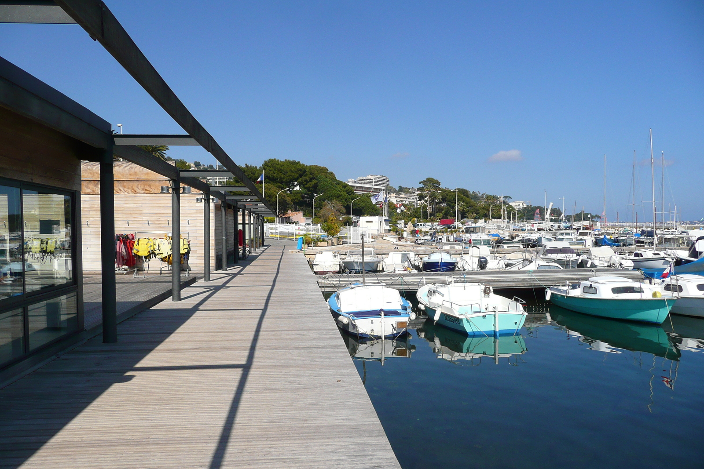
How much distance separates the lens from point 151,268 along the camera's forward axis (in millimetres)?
17156

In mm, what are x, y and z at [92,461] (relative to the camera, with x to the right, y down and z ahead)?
(-2091, 1827, 3707)

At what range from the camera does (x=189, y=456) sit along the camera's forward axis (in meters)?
3.79

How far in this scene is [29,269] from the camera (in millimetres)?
5988

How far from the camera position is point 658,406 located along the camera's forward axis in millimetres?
9047

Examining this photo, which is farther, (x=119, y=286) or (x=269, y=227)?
(x=269, y=227)

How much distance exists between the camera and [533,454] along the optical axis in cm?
690

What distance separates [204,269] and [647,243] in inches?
1906

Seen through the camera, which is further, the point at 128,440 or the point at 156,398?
the point at 156,398

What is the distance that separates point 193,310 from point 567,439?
304 inches

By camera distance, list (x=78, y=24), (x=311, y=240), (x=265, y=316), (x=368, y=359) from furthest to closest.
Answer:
(x=311, y=240), (x=368, y=359), (x=265, y=316), (x=78, y=24)

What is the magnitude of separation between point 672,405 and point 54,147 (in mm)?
11827

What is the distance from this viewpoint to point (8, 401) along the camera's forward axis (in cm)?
487

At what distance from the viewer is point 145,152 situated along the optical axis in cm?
825

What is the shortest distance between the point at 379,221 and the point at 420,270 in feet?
126

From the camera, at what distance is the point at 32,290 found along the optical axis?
6.04 meters

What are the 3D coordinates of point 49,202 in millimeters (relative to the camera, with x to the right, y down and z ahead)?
(-4243, -451, 6461)

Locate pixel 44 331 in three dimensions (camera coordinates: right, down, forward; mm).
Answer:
(-4280, 1348, 6414)

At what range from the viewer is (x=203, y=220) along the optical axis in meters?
16.7

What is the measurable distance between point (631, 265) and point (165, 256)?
25.2 m

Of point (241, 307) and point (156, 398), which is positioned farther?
point (241, 307)

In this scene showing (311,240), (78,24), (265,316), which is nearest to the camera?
(78,24)

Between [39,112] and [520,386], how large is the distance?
387 inches
